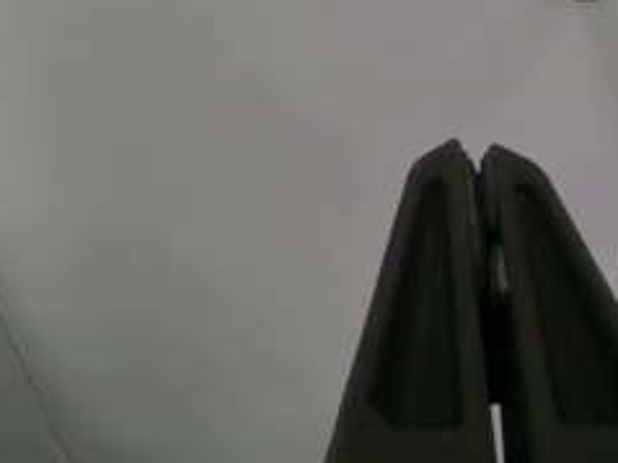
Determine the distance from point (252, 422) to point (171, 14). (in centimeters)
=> 28.9 centimeters.
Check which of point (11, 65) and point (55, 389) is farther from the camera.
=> Point (55, 389).
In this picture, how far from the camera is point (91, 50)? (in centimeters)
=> 39.0 centimeters.
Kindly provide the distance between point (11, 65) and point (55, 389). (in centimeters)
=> 26.3 centimeters.
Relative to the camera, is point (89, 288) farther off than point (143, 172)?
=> Yes.
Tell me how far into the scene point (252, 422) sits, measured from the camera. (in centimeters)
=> 55.7 centimeters.
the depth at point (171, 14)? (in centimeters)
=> 36.3 centimeters.
